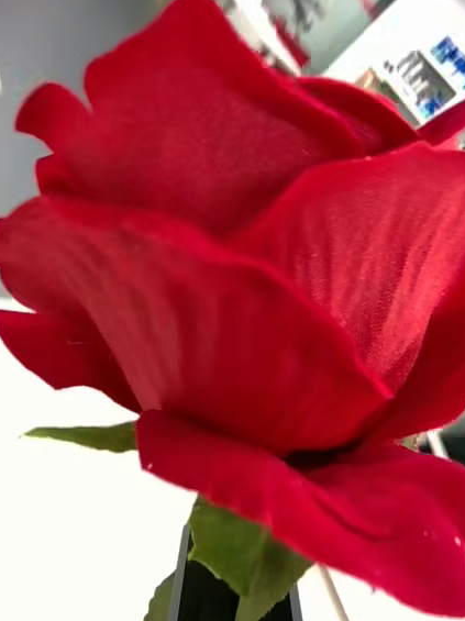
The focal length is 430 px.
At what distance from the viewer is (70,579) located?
0.37m

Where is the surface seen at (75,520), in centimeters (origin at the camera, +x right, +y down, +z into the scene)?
(-14.6, 19.5, 39.7)

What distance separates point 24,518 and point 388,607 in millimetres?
560

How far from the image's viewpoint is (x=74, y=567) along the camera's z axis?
37.4 centimetres

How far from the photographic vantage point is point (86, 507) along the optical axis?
16.21 inches

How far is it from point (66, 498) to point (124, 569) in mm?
88

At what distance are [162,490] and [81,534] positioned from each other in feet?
0.35

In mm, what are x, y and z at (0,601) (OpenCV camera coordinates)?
(-177, 222, 325)

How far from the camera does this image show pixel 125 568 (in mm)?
405

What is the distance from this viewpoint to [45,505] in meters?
0.39

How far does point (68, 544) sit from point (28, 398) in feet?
0.47

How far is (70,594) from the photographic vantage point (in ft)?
1.18

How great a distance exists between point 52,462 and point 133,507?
9.8cm

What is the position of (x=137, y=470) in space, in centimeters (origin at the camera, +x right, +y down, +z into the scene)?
(-10.4, 17.8, 47.4)

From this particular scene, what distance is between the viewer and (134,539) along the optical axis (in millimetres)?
427

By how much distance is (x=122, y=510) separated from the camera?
1.430 ft

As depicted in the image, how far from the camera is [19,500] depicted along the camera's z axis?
37.4cm
